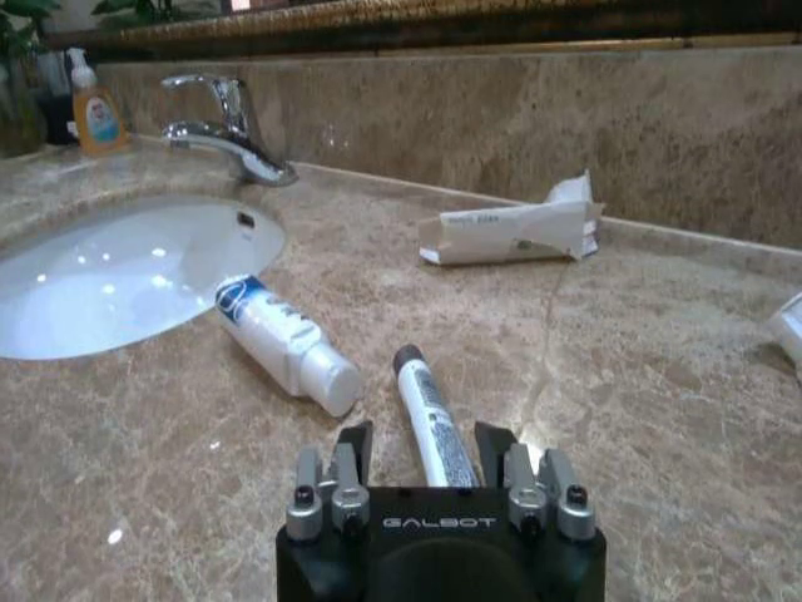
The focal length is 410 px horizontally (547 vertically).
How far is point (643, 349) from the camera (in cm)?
27.2
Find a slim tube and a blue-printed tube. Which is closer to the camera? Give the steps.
Slim tube: pixel (430, 417), depth ~ 22.4 cm
Blue-printed tube: pixel (285, 343), depth ~ 26.4 cm
Comparison: 22.4 < 26.4
Closer: slim tube
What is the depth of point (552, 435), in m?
0.230
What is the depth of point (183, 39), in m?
0.757
